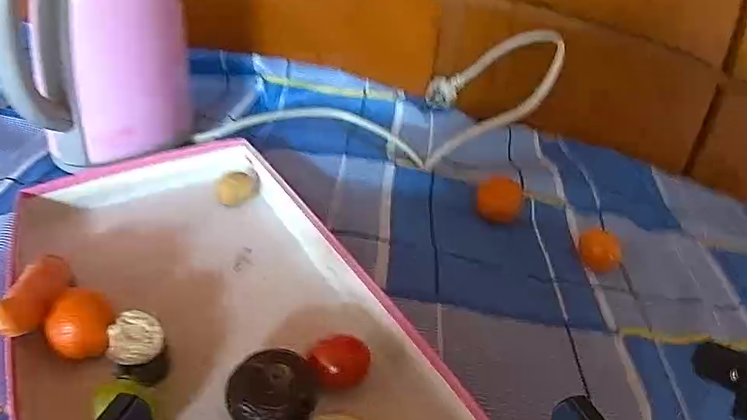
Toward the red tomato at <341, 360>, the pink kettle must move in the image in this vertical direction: down.
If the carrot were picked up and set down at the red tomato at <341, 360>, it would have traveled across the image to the right.
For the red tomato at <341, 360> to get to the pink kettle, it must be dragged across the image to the left.
